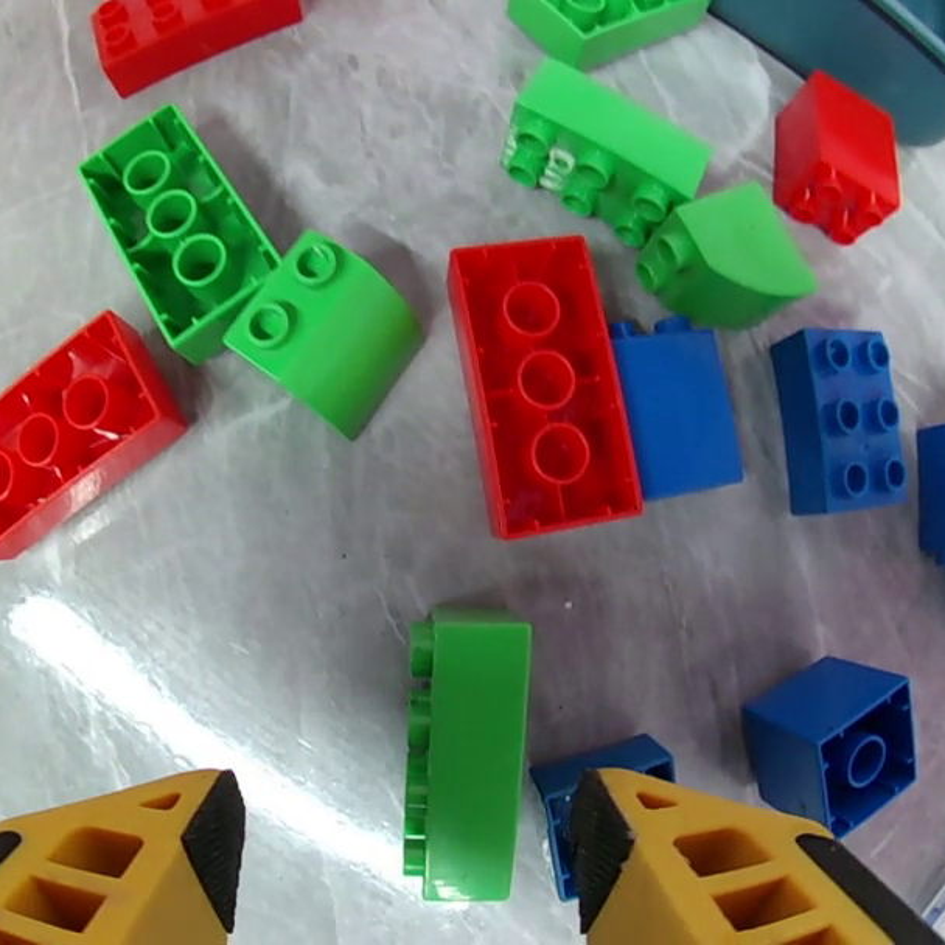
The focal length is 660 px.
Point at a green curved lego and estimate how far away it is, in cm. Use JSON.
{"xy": [327, 327], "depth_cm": 13.3}
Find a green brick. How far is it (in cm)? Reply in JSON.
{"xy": [473, 655], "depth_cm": 12.5}
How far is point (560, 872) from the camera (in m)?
0.135
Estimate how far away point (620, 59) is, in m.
0.167
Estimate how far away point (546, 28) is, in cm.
15.4
